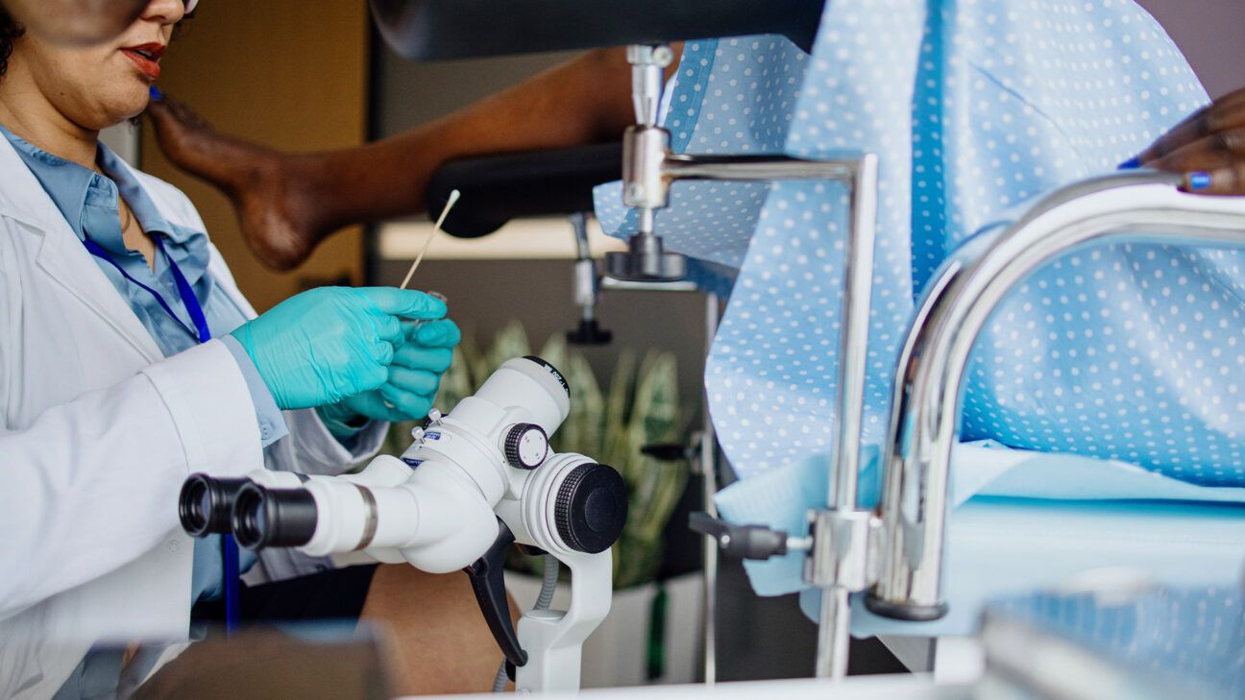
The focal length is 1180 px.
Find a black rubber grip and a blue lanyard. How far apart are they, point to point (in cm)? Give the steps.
Black rubber grip: pixel (496, 595), depth ≈ 78.2 cm
Blue lanyard: pixel (202, 336), depth ≈ 107.1 cm
Difference across the image ≈ 34.4 cm
Depth difference = 107.1 - 78.2 = 28.9 cm
Straight-line distance = √(difference across the image² + depth difference²) = √(34.4² + 28.9²) = 44.9 cm
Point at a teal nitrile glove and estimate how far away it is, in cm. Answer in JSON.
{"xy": [330, 342], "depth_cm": 91.4}
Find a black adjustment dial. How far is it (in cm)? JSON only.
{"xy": [590, 508], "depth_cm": 75.6}
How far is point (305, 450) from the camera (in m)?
1.214
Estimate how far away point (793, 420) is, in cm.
69.2
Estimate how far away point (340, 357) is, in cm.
91.9
